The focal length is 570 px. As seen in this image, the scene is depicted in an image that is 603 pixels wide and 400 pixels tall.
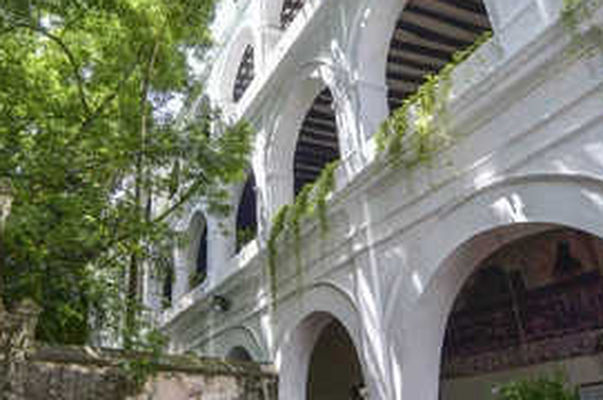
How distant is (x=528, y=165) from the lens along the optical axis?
559 centimetres

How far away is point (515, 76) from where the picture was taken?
18.8 feet

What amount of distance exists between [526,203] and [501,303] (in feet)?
13.6

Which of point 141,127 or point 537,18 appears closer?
point 537,18

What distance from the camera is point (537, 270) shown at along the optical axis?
8844 millimetres

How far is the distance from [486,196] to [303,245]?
12.4 ft

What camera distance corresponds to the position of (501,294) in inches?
367

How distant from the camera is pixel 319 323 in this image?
30.3ft

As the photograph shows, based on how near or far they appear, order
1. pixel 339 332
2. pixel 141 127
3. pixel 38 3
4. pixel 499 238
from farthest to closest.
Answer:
pixel 339 332 > pixel 141 127 > pixel 38 3 > pixel 499 238

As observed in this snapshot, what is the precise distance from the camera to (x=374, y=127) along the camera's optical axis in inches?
321

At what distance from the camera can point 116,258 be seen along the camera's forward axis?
9.46 metres

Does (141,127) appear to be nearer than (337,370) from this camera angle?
Yes

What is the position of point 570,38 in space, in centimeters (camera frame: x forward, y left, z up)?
(524, -227, 140)

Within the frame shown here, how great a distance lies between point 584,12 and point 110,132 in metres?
7.62

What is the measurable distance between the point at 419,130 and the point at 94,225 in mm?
4824

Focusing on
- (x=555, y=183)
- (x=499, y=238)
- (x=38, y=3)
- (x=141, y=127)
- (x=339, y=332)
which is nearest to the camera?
(x=555, y=183)

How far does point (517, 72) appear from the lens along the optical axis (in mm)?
5708

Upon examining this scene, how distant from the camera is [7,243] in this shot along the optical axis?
768cm

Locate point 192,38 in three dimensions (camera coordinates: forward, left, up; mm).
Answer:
(10868, 2163, 3134)

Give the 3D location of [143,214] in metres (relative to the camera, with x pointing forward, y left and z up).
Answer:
(9.26, 2.66, -0.23)

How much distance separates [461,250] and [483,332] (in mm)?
3658

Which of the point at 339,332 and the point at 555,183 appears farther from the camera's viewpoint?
the point at 339,332

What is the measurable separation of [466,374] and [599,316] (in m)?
2.49
